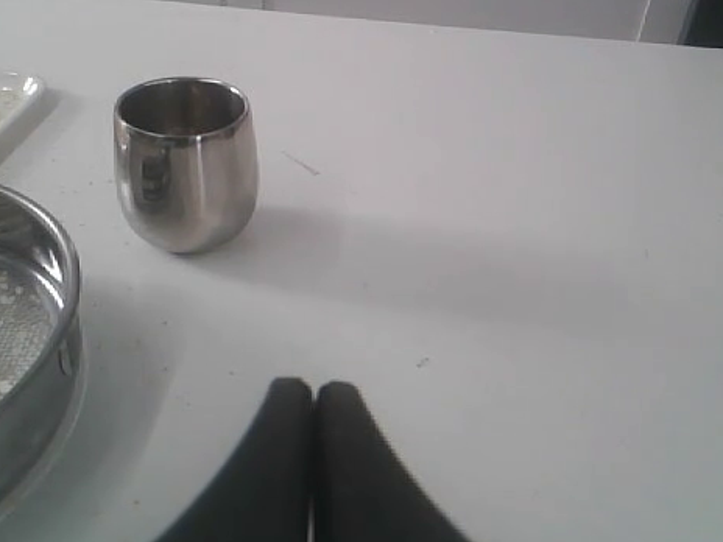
I'm wondering how far pixel (35, 206) is from pixel (122, 313). (in centimetres) Number only.
6.8
what is distance of the cup to the camera
(in centimetres) Number only.
37.6
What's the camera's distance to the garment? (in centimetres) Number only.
no garment in view
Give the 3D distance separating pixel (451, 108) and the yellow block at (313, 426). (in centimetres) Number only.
not in frame
